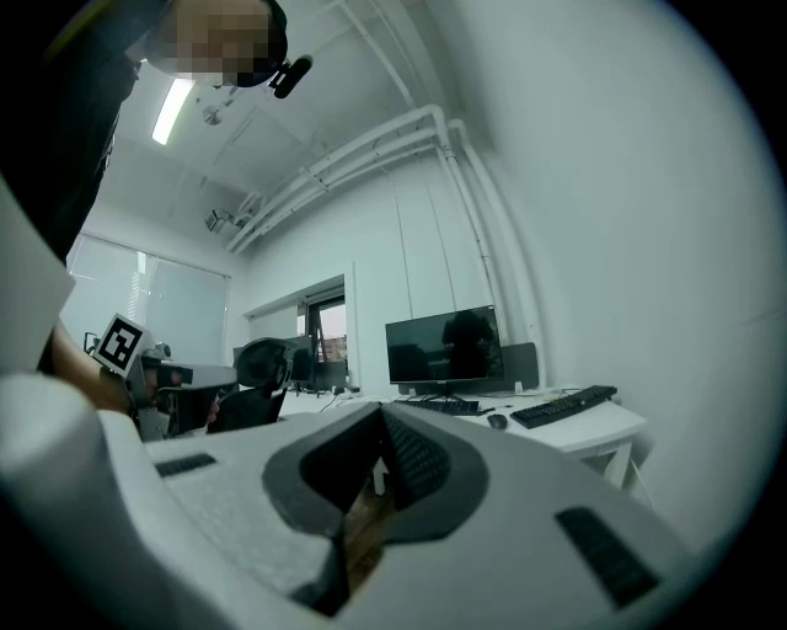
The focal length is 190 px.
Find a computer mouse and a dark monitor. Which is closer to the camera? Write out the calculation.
Computer mouse: pixel (498, 421), depth ≈ 50.1 cm
Dark monitor: pixel (451, 346), depth ≈ 92.2 cm
Comparison: 50.1 < 92.2
Closer: computer mouse
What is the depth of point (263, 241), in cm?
253.9
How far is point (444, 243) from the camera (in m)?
1.26
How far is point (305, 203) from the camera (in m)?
1.83
